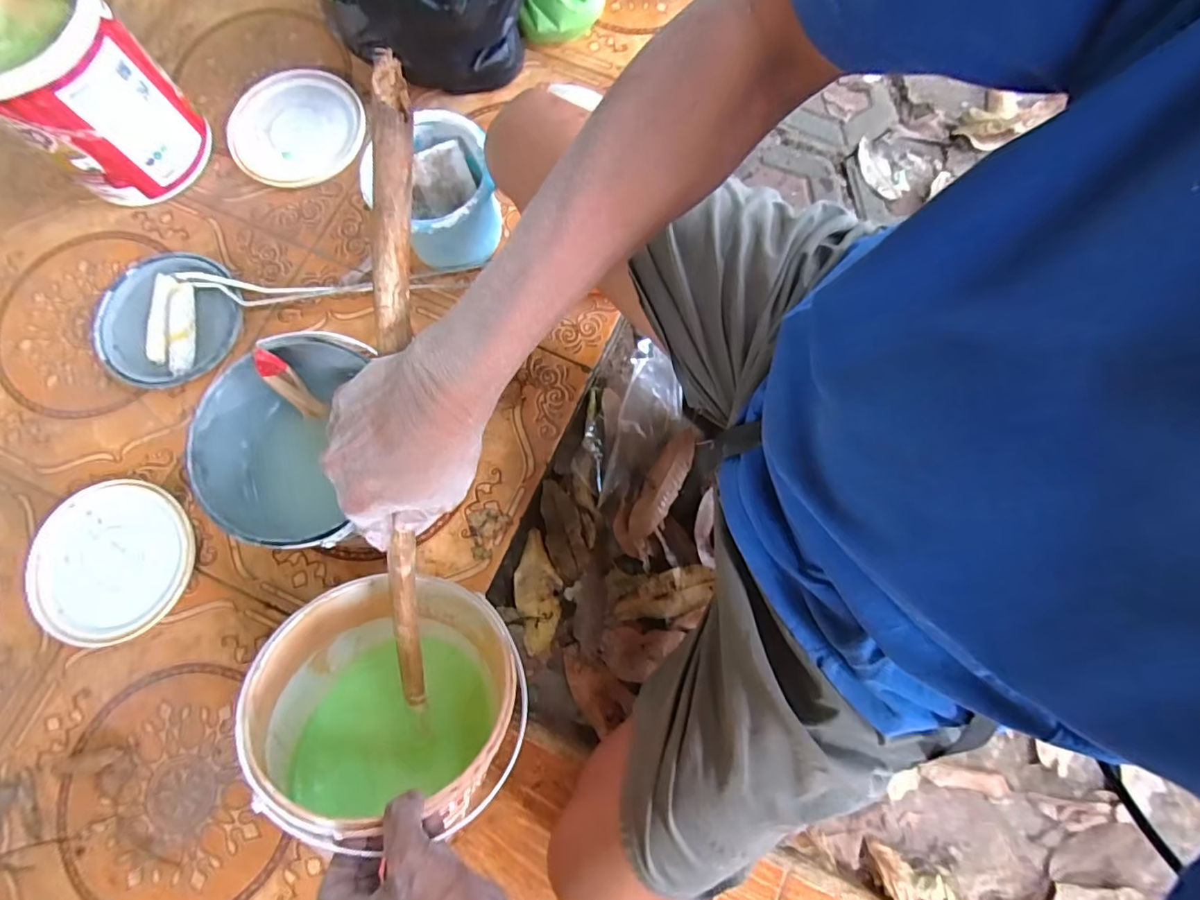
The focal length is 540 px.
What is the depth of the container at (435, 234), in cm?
62.9
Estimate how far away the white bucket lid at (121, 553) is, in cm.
60.8
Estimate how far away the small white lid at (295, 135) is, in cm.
73.7
